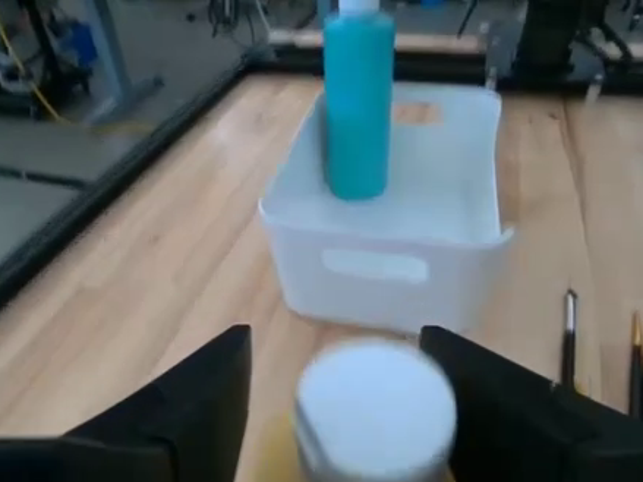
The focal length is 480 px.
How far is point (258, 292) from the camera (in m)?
0.332
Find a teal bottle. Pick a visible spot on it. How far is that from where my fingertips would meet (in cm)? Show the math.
Where the fingertips would meet: at (339, 351), depth ≈ 11.0 cm
Teal bottle: at (361, 27), depth ≈ 30.8 cm
Forward = object depth − fingertip depth = 30.8 − 11.0 = 19.8 cm
Right of the fingertips ≈ 3.3 cm
Down from the fingertips ≈ -17.7 cm
Distance = √(forward² + right² + down²) = √(19.8² + 3.3² + (-17.7)²) = 26.8 cm
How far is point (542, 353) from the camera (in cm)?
27.9
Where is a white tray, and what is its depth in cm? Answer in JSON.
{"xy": [390, 261], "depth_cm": 25.2}
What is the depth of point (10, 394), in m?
0.280
